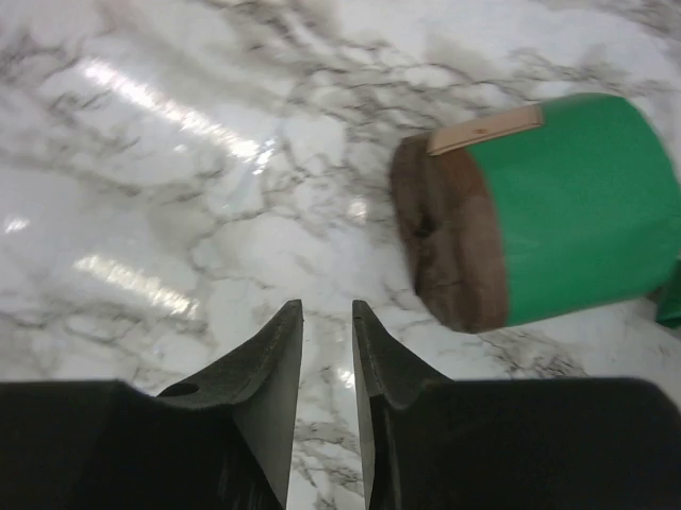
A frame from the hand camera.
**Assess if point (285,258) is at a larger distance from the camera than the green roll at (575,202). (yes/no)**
Yes

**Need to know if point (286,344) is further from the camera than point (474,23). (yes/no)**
No

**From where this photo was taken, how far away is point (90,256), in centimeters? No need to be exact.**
25

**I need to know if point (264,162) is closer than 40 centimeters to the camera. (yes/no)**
Yes

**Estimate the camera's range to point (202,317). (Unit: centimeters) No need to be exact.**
27

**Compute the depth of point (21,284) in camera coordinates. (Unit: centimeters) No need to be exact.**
25

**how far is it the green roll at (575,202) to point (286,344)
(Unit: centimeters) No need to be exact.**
15

